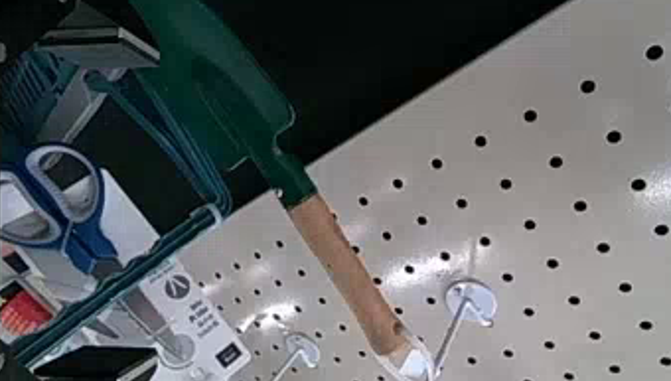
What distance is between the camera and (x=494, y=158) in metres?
0.237

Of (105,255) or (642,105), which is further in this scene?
(105,255)

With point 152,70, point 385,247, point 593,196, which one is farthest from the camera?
point 385,247

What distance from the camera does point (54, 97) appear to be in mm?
323

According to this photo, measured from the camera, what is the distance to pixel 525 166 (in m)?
0.231

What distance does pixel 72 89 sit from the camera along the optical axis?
311mm

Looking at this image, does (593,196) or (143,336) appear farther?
(143,336)

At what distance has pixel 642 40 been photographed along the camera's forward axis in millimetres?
186

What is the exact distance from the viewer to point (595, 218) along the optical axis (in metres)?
0.226

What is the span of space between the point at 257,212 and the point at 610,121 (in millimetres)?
239

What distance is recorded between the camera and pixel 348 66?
27.5cm

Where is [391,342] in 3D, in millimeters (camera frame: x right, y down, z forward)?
(27, 74, 203)

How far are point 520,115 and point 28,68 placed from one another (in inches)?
13.08

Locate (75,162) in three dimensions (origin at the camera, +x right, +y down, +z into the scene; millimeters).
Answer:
(-177, -19, 301)

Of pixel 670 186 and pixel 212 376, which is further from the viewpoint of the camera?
pixel 212 376

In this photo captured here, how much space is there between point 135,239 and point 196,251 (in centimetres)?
8.4

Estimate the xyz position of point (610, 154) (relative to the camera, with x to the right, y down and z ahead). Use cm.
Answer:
(14.0, -1.8, 21.0)

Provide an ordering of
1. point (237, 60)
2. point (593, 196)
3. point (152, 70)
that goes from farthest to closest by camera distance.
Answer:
point (593, 196), point (152, 70), point (237, 60)

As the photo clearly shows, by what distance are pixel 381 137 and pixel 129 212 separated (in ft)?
0.611

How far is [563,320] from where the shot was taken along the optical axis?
0.851ft

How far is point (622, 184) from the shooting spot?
21.3 centimetres

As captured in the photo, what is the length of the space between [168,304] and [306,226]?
0.535ft

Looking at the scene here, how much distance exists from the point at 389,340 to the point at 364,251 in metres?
0.105
